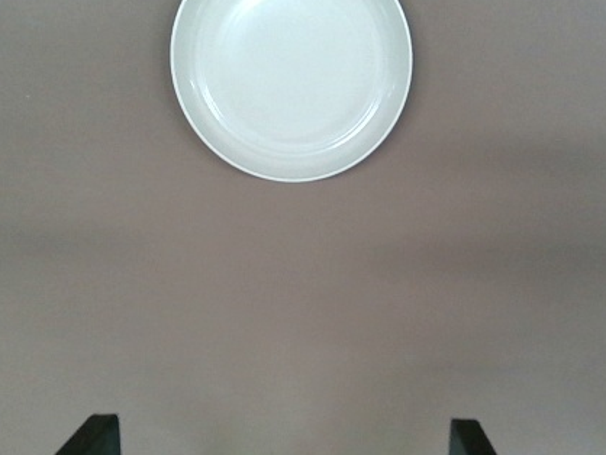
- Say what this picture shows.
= It shows an empty pale plate on a plain greyish-brown surface, seen from above with two dark gripper tips at the bottom edge.
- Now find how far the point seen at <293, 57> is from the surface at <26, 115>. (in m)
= 0.244
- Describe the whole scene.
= A round, pale plate with a raised rim sits at the top of the view, partly cut off by the edge, on a plain greyish-brown surface. The rest of the surface is bare, with soft shadows and a faint sheen. Two dark gripper fingertips poke in at the bottom left and bottom right.
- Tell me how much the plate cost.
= The photo can't show what the plate cost.
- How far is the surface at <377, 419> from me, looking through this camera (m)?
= 0.622
